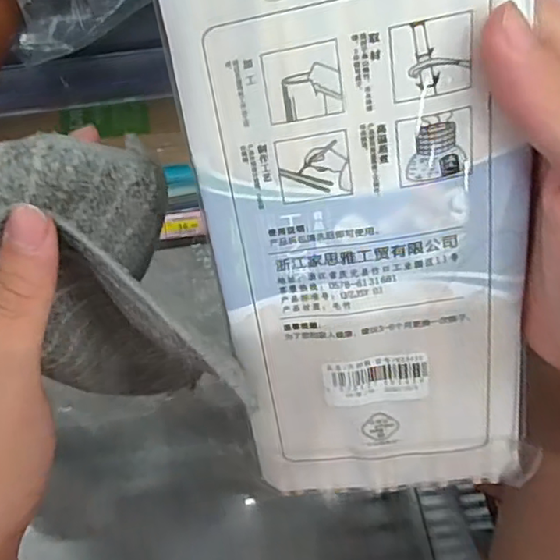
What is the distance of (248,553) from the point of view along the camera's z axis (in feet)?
2.600

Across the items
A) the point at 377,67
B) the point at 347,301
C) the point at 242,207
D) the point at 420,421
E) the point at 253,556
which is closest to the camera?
the point at 377,67

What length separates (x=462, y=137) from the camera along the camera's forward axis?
19.8 centimetres

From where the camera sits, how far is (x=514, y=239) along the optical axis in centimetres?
22.0

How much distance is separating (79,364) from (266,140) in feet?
0.444

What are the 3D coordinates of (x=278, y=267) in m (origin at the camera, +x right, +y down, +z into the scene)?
(-0.002, -0.006, 0.218)

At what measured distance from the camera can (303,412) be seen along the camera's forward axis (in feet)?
0.841

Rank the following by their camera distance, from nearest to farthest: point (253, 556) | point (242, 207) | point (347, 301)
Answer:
point (242, 207)
point (347, 301)
point (253, 556)

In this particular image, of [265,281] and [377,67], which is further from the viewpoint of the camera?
[265,281]

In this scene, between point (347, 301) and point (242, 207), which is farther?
point (347, 301)

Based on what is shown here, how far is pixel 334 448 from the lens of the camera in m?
0.269

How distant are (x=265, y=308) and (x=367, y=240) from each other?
4.6cm

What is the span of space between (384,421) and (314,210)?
0.334 feet

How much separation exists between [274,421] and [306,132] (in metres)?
0.127

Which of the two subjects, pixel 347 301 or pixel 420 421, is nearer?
pixel 347 301

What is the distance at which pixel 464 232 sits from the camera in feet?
0.711

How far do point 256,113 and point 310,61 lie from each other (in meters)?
0.023

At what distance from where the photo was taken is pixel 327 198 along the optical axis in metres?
0.205

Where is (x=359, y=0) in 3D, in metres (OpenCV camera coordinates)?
(0.022, -0.083, 0.172)

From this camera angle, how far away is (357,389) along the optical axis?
0.819 ft

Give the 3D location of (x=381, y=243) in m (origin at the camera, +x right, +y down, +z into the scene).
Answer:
(0.033, -0.014, 0.215)

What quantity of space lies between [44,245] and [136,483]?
2.197ft

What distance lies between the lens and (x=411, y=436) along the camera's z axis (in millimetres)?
265
